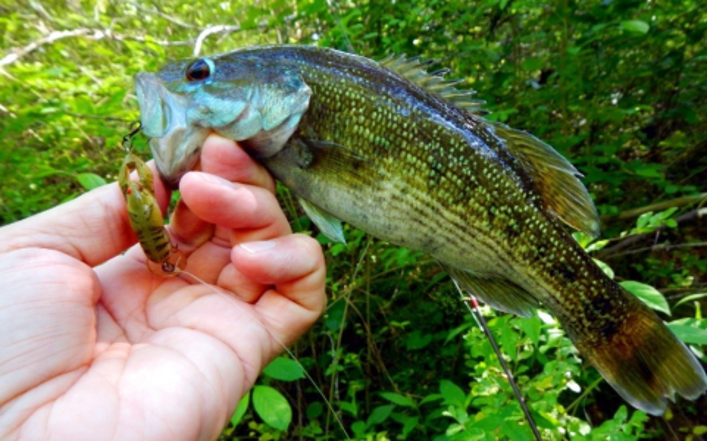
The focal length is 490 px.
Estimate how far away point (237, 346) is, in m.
0.192
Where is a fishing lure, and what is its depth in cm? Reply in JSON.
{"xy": [147, 213], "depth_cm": 17.1}
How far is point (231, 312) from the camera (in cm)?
20.1
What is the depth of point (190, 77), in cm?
19.1
